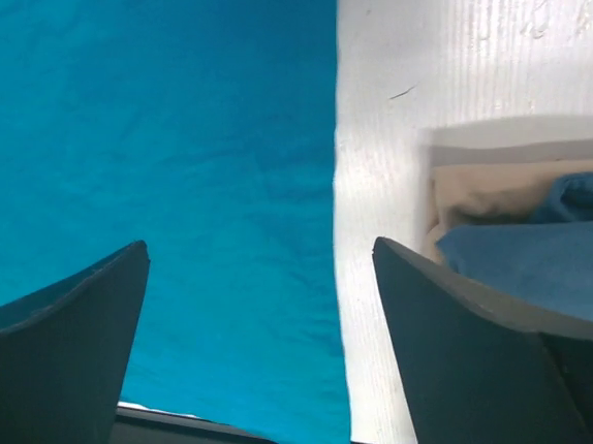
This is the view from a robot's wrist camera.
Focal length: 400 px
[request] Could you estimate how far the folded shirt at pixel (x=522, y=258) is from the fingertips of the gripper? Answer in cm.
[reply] 12.1 cm
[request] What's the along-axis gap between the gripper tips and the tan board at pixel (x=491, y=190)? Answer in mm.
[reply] 52 mm
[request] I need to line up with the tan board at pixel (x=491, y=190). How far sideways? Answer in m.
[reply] right 0.116 m
